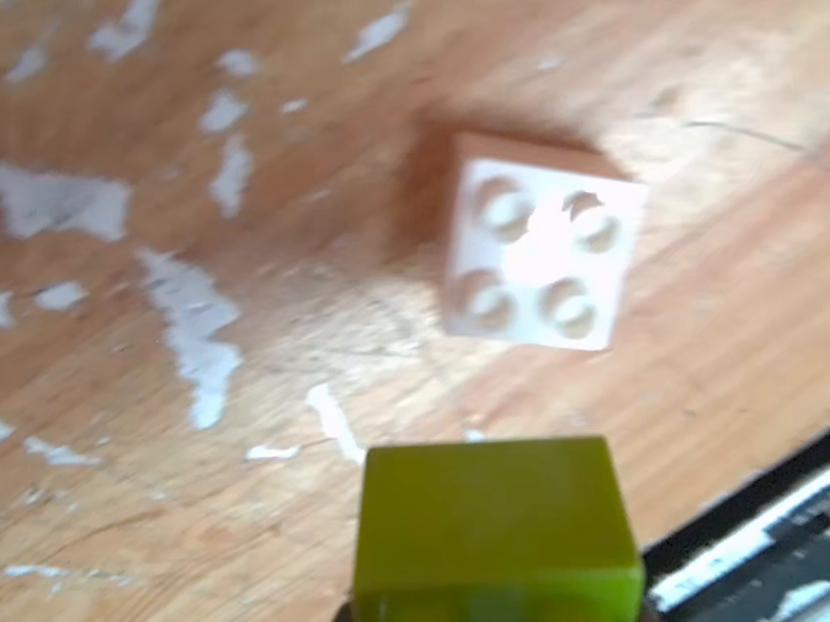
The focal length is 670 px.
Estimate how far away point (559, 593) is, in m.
0.07
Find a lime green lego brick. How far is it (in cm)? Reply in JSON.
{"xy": [495, 552], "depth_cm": 7.6}
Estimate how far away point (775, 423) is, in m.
0.17
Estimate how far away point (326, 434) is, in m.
0.15
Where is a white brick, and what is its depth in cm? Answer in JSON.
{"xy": [541, 248], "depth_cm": 11.9}
